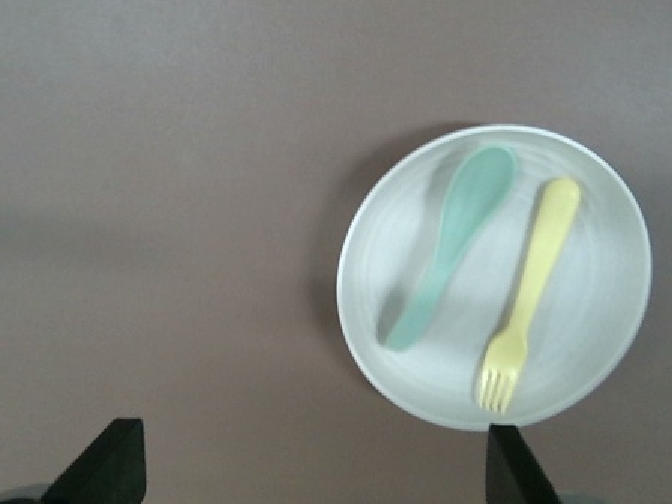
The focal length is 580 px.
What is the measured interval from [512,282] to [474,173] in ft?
0.274

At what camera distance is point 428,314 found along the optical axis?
0.384m

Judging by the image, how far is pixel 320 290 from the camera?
384mm

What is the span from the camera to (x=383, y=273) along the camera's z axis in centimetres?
38.2

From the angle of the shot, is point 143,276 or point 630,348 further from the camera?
point 630,348

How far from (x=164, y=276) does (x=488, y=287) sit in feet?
0.697

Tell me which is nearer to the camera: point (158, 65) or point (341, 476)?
point (158, 65)

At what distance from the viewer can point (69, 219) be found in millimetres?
366

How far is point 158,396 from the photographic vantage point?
399 mm

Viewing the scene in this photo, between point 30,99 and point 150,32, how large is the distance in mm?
83

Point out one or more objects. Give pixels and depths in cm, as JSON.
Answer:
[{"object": "fork", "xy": [528, 293], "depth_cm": 38.0}, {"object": "plate", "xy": [603, 318], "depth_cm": 38.7}]

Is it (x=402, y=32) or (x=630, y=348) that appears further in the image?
(x=630, y=348)

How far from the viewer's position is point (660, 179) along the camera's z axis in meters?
0.371

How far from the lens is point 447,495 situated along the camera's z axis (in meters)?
0.428

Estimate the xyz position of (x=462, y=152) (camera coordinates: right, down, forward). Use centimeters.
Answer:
(7.9, -6.3, 36.0)

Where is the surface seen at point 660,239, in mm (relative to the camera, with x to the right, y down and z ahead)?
(218, -9, 382)

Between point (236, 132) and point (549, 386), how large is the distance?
0.883 feet

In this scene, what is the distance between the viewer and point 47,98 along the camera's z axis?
346 mm
